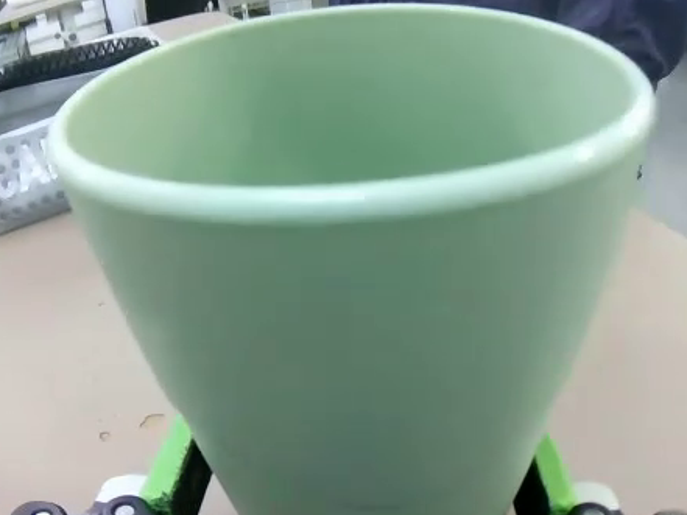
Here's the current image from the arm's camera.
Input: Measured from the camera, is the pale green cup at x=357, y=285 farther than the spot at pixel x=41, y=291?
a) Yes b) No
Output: b) No
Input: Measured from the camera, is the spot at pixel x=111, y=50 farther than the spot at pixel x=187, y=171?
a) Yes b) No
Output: a) Yes
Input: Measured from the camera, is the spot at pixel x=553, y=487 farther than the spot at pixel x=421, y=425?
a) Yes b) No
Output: a) Yes
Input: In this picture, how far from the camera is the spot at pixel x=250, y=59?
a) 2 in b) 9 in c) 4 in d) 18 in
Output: c) 4 in
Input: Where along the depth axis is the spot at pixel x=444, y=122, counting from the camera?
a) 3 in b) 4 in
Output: b) 4 in
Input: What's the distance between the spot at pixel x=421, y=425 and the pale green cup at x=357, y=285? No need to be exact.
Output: 1 in
